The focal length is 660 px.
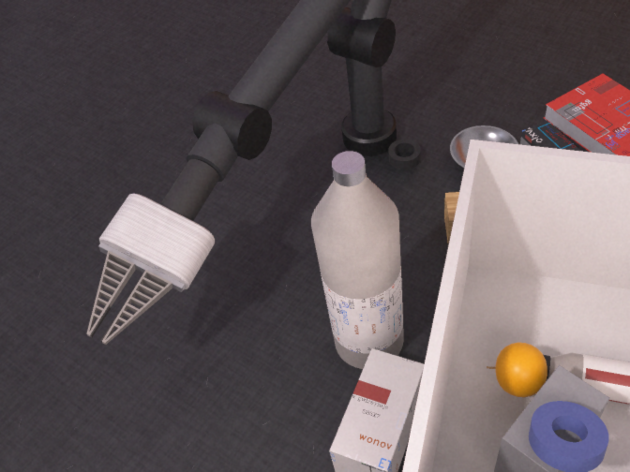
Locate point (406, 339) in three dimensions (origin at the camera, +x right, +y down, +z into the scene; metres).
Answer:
(0.116, 0.131, 0.822)

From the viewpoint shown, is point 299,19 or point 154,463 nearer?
point 154,463

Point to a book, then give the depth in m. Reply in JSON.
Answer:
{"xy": [618, 122], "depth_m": 0.980}

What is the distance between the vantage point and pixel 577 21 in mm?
1202

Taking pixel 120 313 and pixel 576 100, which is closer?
pixel 120 313

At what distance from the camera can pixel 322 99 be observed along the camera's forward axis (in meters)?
1.143

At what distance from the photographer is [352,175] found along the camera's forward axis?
584 millimetres

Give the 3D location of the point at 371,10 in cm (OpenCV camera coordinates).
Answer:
(7.7, -30.5, 88.4)

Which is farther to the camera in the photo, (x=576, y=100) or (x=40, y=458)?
(x=576, y=100)

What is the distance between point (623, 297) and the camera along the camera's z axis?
2.678 feet

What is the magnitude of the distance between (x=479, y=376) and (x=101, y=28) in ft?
3.465

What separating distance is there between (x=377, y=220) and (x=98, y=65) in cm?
88.2

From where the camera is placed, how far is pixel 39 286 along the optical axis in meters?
0.953

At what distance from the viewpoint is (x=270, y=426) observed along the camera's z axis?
77.2cm

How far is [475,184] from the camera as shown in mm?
751

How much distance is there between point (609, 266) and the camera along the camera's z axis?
0.800 metres

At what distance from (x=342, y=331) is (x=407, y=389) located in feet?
0.328

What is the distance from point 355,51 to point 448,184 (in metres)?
0.242

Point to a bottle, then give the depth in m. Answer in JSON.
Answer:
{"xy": [607, 376], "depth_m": 0.706}
